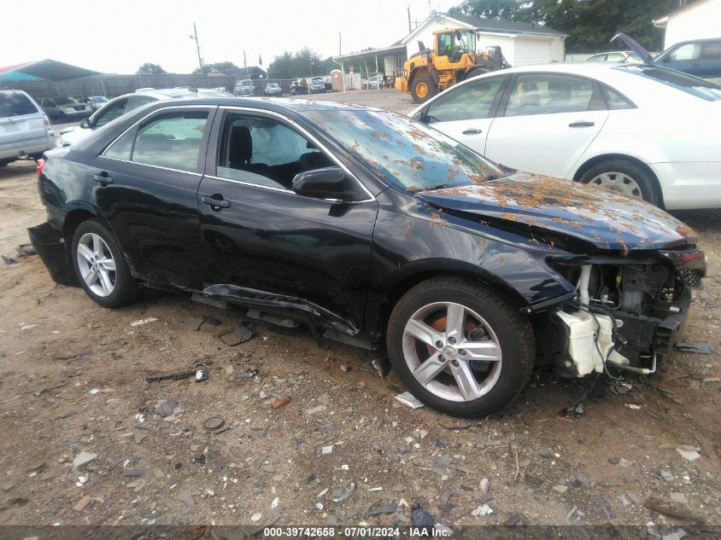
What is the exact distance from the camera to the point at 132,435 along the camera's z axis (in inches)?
115

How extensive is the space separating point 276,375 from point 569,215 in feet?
6.49

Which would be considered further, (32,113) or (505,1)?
(505,1)

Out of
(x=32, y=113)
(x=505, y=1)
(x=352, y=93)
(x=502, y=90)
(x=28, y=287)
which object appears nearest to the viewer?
(x=28, y=287)

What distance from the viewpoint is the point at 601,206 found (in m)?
3.16

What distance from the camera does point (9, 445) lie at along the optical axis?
9.30ft

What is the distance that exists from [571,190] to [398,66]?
51980mm

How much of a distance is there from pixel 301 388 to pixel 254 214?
1.09 metres

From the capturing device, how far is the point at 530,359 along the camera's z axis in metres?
2.67

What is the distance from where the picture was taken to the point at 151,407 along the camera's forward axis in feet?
10.4

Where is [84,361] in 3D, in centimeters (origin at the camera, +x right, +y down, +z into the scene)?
(-188, 62, 371)

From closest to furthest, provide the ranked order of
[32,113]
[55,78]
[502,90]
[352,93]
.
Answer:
[502,90] < [32,113] < [55,78] < [352,93]

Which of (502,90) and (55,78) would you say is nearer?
(502,90)

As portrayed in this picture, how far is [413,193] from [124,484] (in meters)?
2.06

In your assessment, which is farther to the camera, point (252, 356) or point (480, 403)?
point (252, 356)

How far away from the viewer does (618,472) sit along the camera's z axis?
2519 mm

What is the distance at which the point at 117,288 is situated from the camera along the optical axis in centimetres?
430

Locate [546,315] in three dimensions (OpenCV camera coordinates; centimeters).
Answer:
(90, 22, 266)

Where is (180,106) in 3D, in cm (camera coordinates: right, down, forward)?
(-130, -119, 396)

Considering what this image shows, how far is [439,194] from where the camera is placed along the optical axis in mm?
3050

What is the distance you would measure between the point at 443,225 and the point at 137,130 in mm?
2623

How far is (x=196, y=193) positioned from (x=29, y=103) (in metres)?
11.3

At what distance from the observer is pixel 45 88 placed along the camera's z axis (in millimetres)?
34797
